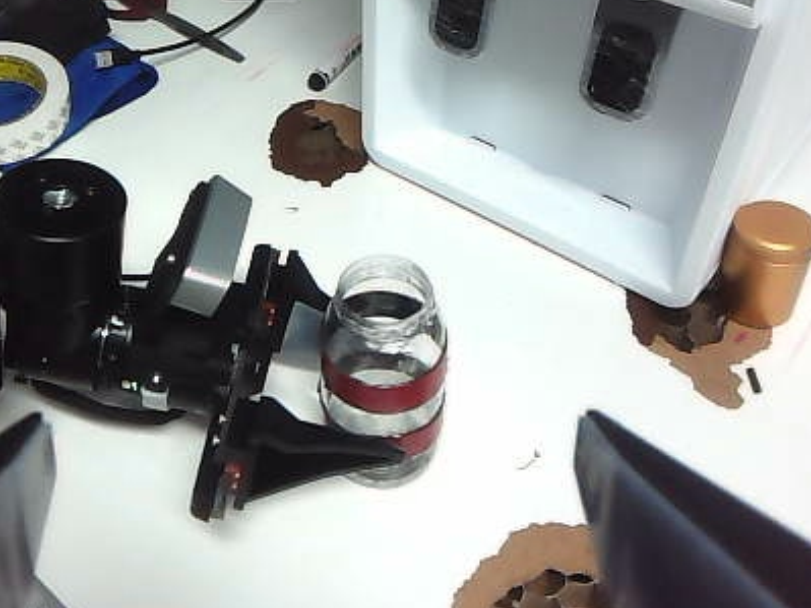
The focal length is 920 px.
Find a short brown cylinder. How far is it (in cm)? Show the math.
Pixel: (775, 234)
Edge pixels: (741, 324), (785, 204)
Size in pixels = √((785 − 741)² + (324 − 204)²) = 128 px
Physical size ≈ 7.8 cm
Depth = focal length × physical size / size in pixels = 920 × 7.8 / 128 = 56.1 cm
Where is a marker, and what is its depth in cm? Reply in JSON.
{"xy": [322, 74], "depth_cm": 76.4}
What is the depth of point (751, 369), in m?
0.54
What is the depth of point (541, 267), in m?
0.61
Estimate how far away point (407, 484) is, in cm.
50.0
